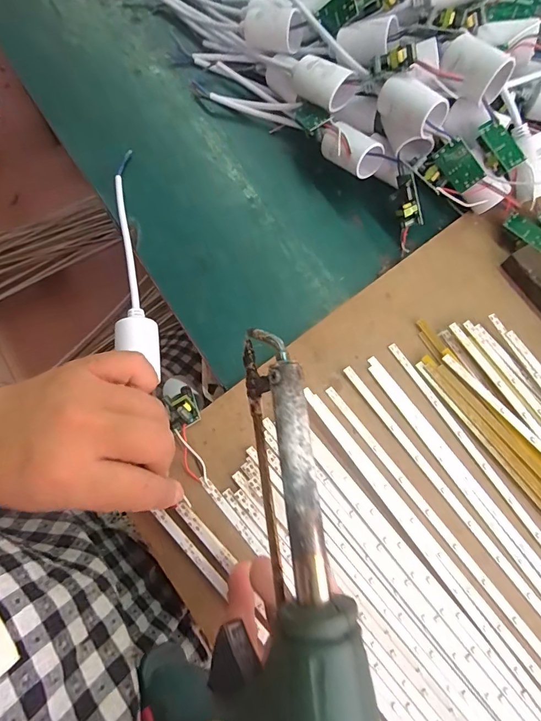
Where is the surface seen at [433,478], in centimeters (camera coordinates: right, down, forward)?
(10.8, 7.8, 26.3)

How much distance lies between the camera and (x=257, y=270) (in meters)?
0.309

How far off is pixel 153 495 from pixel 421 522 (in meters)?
0.168

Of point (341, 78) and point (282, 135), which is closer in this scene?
point (341, 78)

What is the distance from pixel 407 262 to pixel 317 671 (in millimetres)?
270

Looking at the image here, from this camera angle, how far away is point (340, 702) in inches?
4.61

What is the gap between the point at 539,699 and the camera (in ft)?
0.737

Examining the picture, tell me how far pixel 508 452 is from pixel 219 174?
304 millimetres

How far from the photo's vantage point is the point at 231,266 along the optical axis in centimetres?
31.3

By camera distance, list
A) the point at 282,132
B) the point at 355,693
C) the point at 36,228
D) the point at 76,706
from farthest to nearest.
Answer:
the point at 36,228 > the point at 282,132 > the point at 76,706 > the point at 355,693

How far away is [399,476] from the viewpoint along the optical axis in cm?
26.1

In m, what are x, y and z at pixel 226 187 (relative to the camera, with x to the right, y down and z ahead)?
(-0.037, -0.145, 0.332)

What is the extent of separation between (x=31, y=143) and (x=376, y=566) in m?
1.619

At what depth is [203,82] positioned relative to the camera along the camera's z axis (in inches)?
14.23

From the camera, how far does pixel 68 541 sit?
232mm

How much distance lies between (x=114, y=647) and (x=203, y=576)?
0.059m

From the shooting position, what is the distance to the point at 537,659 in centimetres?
23.3

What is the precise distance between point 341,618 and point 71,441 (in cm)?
13.6

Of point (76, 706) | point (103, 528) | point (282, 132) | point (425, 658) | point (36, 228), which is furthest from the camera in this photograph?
point (36, 228)

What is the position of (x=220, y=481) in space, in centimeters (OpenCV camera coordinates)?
(-3.3, 8.0, 26.0)

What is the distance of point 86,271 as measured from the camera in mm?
1056

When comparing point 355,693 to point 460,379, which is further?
point 460,379

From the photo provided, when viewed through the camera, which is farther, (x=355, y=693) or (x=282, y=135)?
(x=282, y=135)
